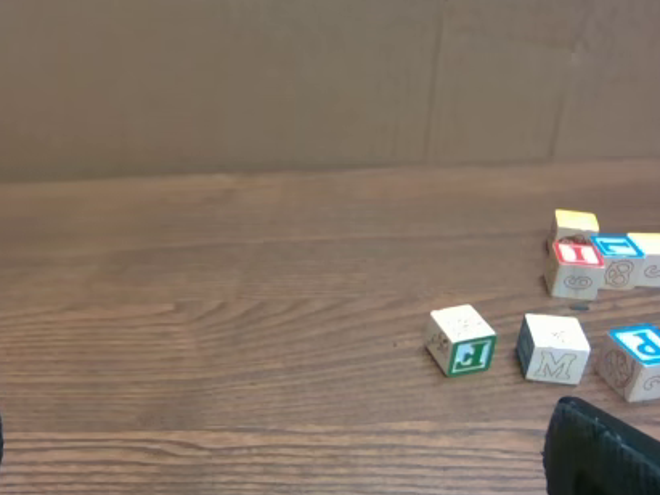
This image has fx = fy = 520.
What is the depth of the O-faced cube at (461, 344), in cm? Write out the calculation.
Physical size ~ 4.1 cm
Edges: (454, 306), (467, 373)
Apparent size = sqrt((467 - 454)**2 + (373 - 306)**2) = 68 px
Depth = focal length * physical size / apparent size = 520 * 4.1 / 68 = 31.4 cm
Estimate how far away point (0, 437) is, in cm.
9.0
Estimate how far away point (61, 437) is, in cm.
29.8
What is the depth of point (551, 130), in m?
0.585
